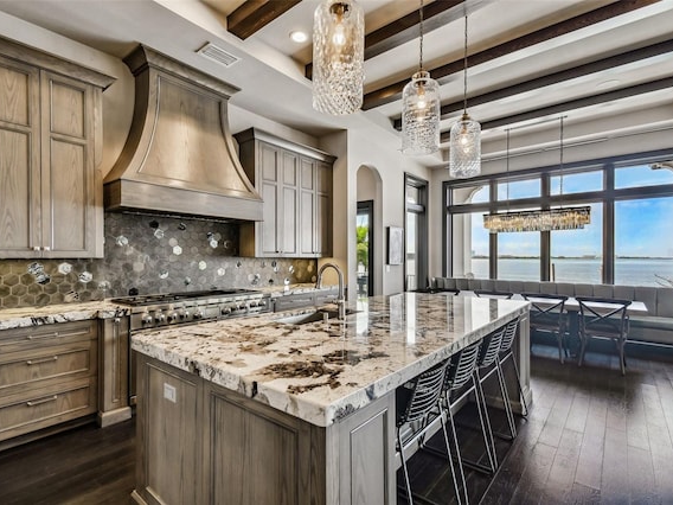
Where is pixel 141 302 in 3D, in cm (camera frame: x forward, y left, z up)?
(296, 165, -42)

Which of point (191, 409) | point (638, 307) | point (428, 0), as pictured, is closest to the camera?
point (191, 409)

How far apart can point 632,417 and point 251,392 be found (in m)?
3.40

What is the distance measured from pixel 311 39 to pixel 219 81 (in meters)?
1.03

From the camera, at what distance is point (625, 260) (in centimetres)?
568

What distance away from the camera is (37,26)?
272cm

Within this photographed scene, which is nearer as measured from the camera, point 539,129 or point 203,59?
point 203,59

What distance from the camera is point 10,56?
2459 millimetres

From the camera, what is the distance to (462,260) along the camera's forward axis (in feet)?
24.6

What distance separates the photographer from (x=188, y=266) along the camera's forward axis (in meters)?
3.88

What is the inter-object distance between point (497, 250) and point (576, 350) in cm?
242

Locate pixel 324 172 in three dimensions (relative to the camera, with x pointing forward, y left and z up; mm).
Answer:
(5138, 186, 1164)

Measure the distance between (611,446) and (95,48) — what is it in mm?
5134

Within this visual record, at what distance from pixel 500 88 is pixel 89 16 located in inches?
168

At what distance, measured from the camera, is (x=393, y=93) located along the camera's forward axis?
13.4 feet

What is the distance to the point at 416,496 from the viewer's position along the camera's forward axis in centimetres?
194

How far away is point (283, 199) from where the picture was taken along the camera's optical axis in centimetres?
455

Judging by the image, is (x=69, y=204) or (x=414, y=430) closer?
(x=414, y=430)

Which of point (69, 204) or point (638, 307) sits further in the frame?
point (638, 307)

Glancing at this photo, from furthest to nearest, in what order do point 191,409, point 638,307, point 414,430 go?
1. point 638,307
2. point 414,430
3. point 191,409

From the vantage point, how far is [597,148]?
576cm

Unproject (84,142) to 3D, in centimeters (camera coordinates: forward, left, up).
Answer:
(284, 205, 89)

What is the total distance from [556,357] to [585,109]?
11.0ft
